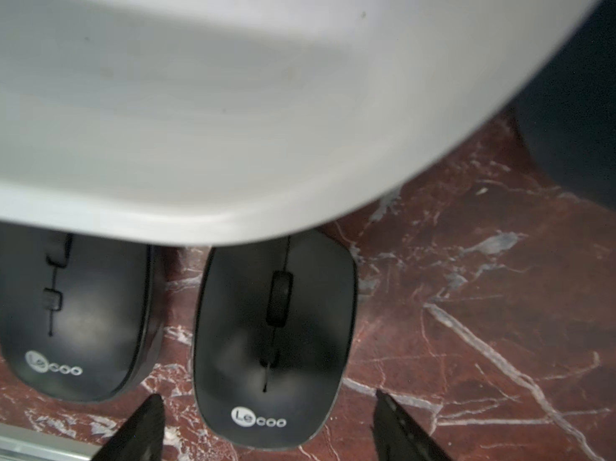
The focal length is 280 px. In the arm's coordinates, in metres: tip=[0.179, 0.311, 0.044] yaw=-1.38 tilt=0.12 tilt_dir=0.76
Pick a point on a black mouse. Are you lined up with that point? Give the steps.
Black mouse: pixel (275, 316)
Spot straight below the gripper: (271, 394)
Gap right in the image ≈ 0.001 m
Gap up in the image ≈ 0.027 m
Image right, in the arm's axes = (cos(yaw), sin(yaw)) = (cos(-1.38), sin(-1.38)) = (0.190, -0.982)
Image up, in the arm's axes = (-sin(yaw), cos(yaw)) = (0.982, 0.190)
Move = gap right × image right + gap up × image up = 0.001 × (0.190, -0.982) + 0.027 × (0.982, 0.190) = (0.027, 0.004) m
Goal = tip + move = (0.179, 0.311) + (0.027, 0.004) = (0.206, 0.315) m
Length of the move = √(0.027² + 0.004²) = 0.027 m
Lined up (within 0.02 m)? 0.027 ≥ 0.02, so no
